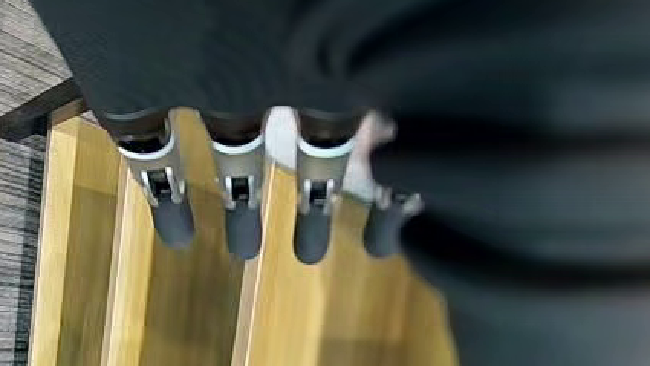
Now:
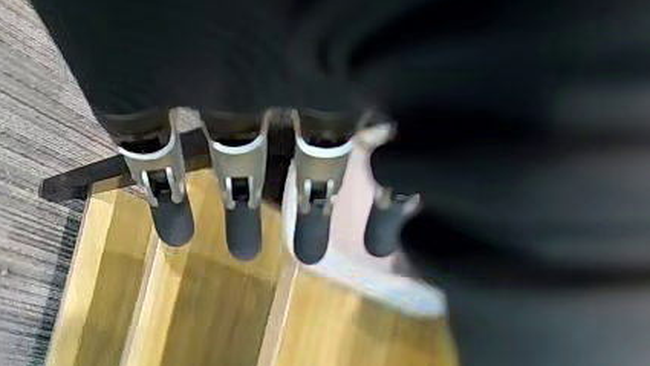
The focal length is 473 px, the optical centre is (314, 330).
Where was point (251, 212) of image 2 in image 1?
on the gripper
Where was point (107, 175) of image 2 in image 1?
[63, 102]
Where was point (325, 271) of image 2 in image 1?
hidden
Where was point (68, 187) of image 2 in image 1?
[25, 121]
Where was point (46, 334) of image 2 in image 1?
[28, 283]
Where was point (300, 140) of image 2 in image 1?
on the gripper
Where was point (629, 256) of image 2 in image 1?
on the gripper
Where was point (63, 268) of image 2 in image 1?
[34, 213]
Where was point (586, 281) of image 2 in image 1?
on the gripper
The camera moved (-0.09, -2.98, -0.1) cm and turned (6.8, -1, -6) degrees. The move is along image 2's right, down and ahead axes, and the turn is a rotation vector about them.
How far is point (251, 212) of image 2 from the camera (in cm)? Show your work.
In image 1: it moves with the camera, so can't triangulate
Depth by eye ≈ 17.1 cm
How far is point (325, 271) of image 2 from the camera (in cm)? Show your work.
In image 1: hidden, so can't triangulate
Depth by eye ≈ 30.7 cm
